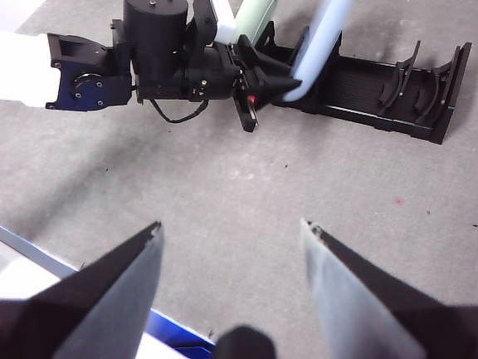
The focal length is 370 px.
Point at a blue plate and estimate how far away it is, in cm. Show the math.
Location: (324, 30)
Edge pixels: (307, 30), (335, 43)
Size in pixels = √((335 - 307)² + (43 - 30)²) = 31 px
True size ≈ 3.9 cm
Distance from the camera = focal length × true size / size in pixels = 370 × 3.9 / 31 = 46.5 cm
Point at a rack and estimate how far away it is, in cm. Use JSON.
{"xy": [382, 93], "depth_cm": 57.1}
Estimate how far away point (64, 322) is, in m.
0.066
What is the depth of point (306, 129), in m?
0.580
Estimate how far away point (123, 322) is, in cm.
9.3
